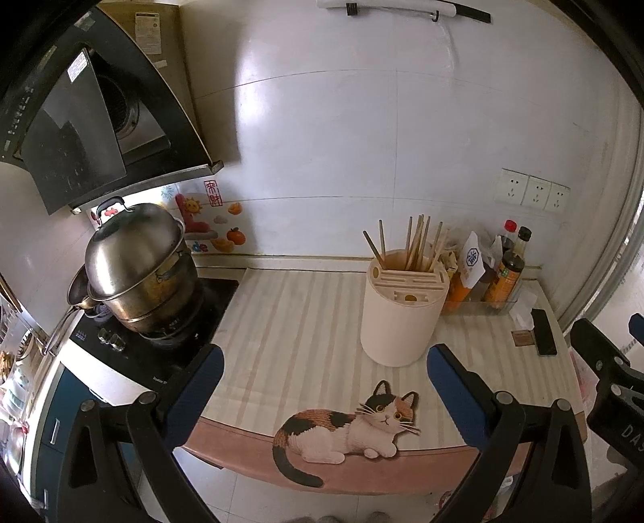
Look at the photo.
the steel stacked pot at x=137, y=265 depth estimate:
40.0 centimeters
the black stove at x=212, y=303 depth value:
65.8 centimeters
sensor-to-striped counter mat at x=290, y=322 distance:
59.8 centimeters
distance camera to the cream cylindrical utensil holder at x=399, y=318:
37.8 centimeters
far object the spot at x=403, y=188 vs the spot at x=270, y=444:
The spot at x=403, y=188
